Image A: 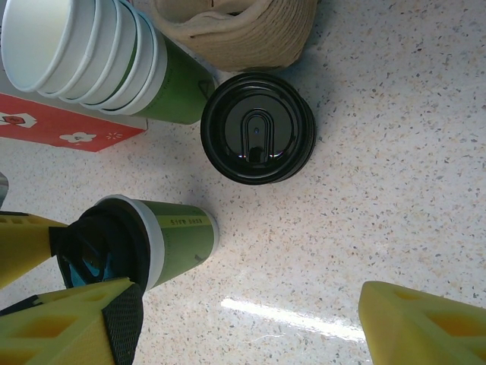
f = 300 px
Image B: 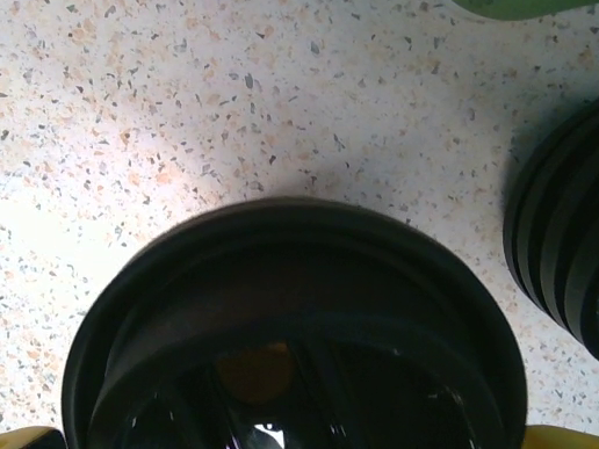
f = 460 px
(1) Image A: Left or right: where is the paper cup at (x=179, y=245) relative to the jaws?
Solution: Aligning the TCP with the paper cup at (x=179, y=245) requires a shift to the left.
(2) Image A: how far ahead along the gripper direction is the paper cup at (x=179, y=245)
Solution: The axial distance from the jaws to the paper cup at (x=179, y=245) is 13.5 cm.
